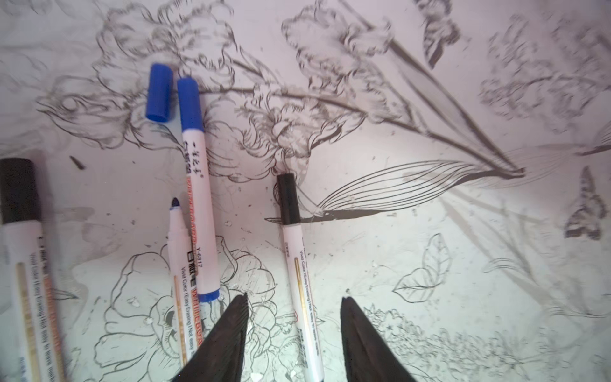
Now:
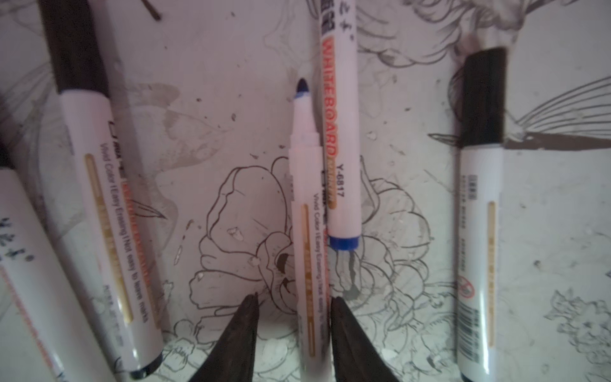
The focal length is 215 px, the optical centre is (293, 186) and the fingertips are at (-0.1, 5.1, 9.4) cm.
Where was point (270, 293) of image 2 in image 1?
[161, 344]
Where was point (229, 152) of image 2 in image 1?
[130, 245]
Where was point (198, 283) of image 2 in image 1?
[101, 346]
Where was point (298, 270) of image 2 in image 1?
[176, 321]
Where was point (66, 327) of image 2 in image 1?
out of view
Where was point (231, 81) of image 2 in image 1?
[132, 200]
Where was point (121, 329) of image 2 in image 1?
out of view
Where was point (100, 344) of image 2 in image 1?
out of view
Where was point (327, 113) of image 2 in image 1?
[190, 217]
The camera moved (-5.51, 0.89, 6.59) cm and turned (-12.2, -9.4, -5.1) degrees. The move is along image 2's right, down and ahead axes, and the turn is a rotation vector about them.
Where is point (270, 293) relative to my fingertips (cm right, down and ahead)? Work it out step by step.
Same point in image 1: (161, 344)
Lens distortion: small
With the camera's turn undone = (161, 344) rotated by (12.2, 9.4, 5.1) degrees = (208, 265)
Parallax in x = 208 − 270 = -62 px
Pixels from centre = 208 − 293 = -85 px
Depth = (focal length × move right − pixels from centre × move ahead) / parallax = (215 × (-5.51) − (-85) × 6.59) / (-62) = (-1184.65 − (-560.15)) / (-62) = -624.5 / (-62) = 10.1 cm
Right of the camera ≈ -1.1 cm
Down from the camera ≈ 4.7 cm
Offset = (right, down, depth) − fingertips = (-1.1, 4.7, 10.1) − (-0.1, 5.1, 9.4) = (-1.0, -0.4, 0.7) cm
If I closed now, would that point be between the fingertips? maybe
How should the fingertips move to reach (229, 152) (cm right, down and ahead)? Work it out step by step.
Same point in image 1: (130, 245)
Lens distortion: small
With the camera's turn undone = (130, 245) rotated by (12.2, 9.4, 5.1) degrees = (181, 183)
Parallax in x = 181 − 229 = -48 px
Pixels from centre = 181 − 293 = -112 px
Depth = (focal length × move right − pixels from centre × move ahead) / parallax = (215 × (-5.51) − (-112) × 6.59) / (-48) = (-1184.65 − (-738.08)) / (-48) = -446.57 / (-48) = 9.3 cm
Right of the camera = (x − centre x) × depth / focal length = (229 − 293) × 9.3 / 215 = -2.8 cm
Down from the camera = (y − centre y) × depth / focal length = (152 − 186) × 9.3 / 215 = -1.5 cm
Offset = (right, down, depth) − fingertips = (-2.8, -1.5, 9.3) − (-0.1, 5.1, 9.4) = (-2.7, -6.6, -0.1) cm
If I closed now, would that point be between the fingertips? no
